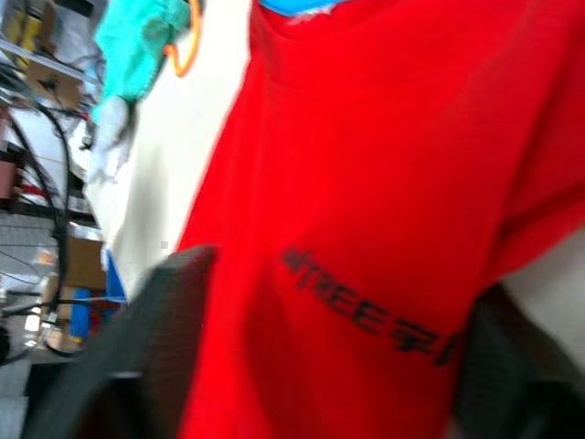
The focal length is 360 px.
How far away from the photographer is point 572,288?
0.069 m

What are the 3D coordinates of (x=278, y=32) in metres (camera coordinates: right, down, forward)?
(-0.007, -0.091, 0.175)

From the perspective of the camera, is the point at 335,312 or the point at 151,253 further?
the point at 151,253

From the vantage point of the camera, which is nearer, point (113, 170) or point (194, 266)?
point (194, 266)

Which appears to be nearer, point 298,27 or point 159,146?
point 298,27

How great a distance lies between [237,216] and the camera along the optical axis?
0.566 feet

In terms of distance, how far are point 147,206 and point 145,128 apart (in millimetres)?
93

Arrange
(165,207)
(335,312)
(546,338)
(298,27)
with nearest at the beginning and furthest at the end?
(546,338) < (335,312) < (298,27) < (165,207)

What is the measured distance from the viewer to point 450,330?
0.074 m

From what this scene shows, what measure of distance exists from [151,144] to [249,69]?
0.185 m

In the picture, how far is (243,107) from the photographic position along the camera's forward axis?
0.199 metres

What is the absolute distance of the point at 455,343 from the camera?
0.073m

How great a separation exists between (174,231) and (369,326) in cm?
20.9

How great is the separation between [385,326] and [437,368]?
1.3cm

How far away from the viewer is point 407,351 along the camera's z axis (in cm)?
7.7

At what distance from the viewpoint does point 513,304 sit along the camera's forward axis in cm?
7.0

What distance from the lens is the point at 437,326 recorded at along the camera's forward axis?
0.075 metres

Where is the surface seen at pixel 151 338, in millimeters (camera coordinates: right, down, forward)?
(-25, 21, 63)

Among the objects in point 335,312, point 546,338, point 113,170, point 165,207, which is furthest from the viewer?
point 113,170

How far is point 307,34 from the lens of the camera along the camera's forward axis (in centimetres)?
16.1

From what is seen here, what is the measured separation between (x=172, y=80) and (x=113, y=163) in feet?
0.496

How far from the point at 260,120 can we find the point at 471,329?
135 mm

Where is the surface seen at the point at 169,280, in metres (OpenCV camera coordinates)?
(-0.026, 0.014, 0.076)
